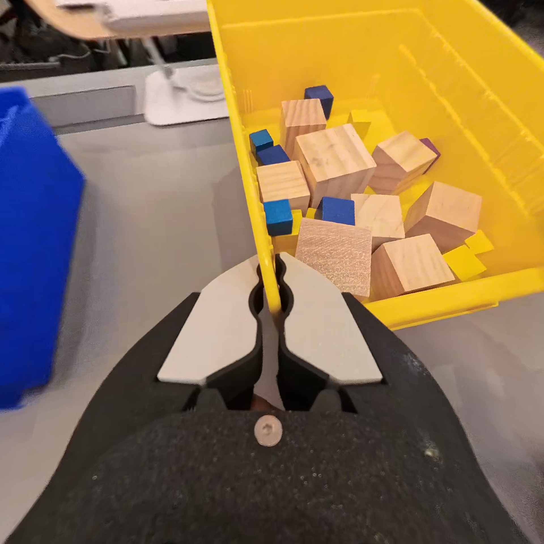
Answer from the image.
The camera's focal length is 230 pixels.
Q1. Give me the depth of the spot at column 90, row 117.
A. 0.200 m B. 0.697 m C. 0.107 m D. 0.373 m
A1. D. 0.373 m

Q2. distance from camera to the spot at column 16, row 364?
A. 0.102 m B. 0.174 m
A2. B. 0.174 m

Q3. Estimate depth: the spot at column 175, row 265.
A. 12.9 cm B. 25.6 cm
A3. B. 25.6 cm

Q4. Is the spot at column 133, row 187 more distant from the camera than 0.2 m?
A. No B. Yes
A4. B. Yes

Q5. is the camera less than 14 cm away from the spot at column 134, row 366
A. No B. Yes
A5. B. Yes

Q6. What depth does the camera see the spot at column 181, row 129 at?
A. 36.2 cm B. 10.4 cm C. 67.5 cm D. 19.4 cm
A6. A. 36.2 cm

